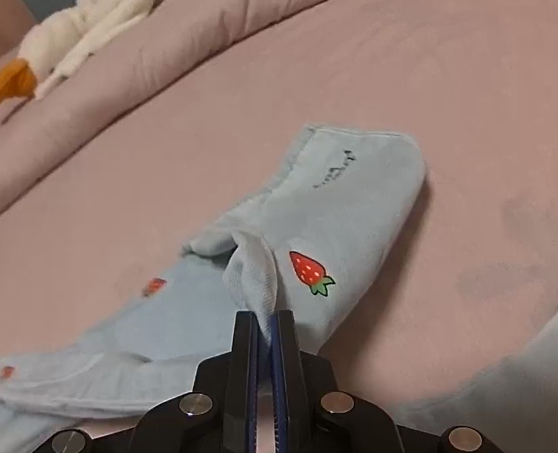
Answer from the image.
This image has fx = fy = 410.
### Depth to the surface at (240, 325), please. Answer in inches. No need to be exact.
5

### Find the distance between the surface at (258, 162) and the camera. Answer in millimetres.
313

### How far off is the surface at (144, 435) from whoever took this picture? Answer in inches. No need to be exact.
3

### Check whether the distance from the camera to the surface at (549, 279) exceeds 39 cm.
No.

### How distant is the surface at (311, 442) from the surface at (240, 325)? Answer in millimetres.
48

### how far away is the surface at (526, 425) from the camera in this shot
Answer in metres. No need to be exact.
0.12

